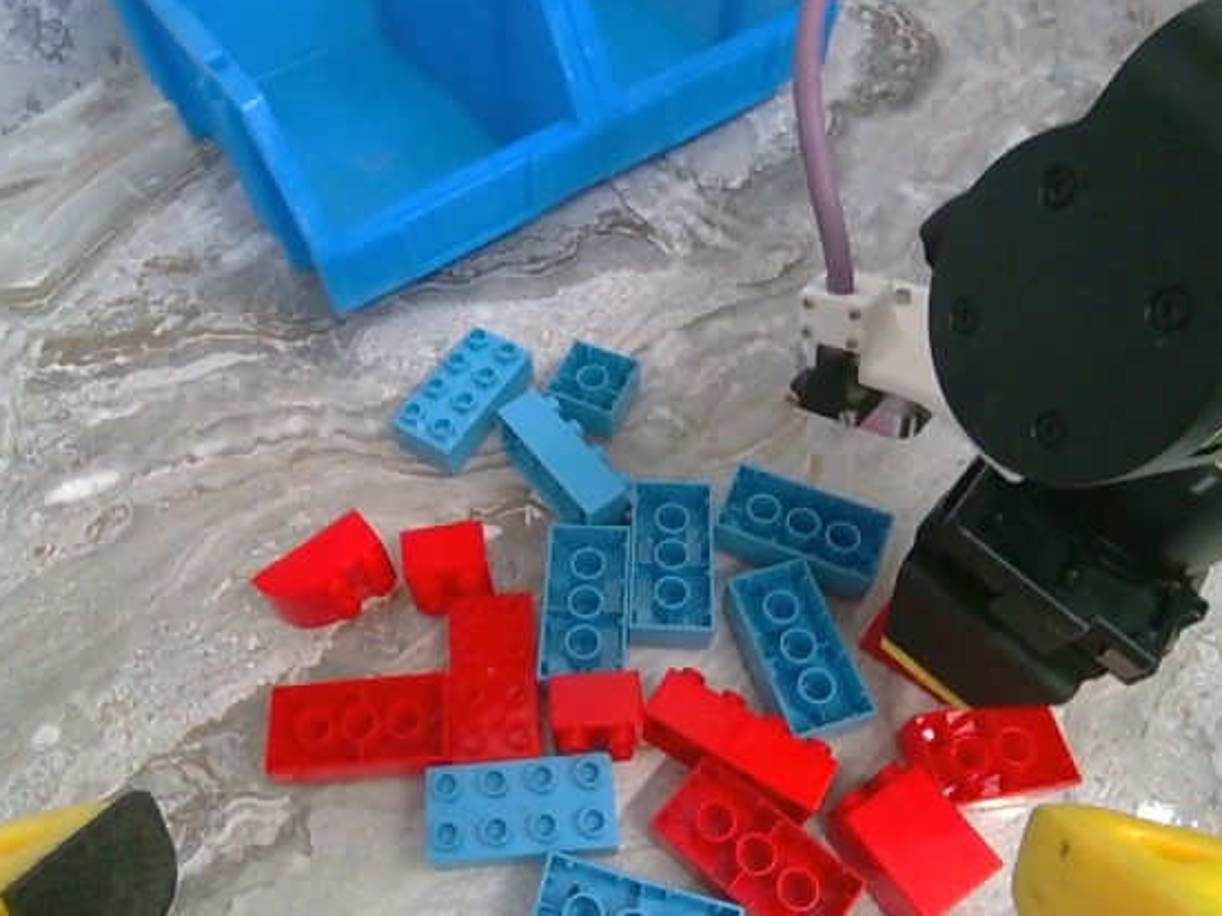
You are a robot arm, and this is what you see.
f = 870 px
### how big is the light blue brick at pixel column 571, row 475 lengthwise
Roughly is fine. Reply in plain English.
In the real world, the longest dimension of the light blue brick at pixel column 571, row 475 is about 3 inches.

